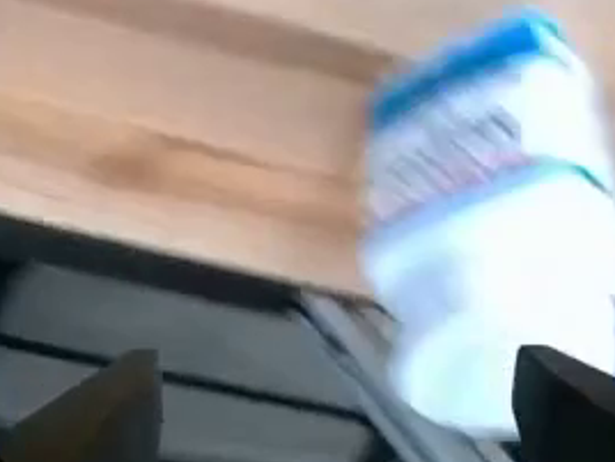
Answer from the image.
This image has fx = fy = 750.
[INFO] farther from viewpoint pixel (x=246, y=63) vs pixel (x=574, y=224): pixel (x=246, y=63)
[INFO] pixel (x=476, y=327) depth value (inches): 5
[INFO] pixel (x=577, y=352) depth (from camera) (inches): 5
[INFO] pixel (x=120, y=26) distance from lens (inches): 7
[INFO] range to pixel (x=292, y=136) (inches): 8
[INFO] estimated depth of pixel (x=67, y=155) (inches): 8
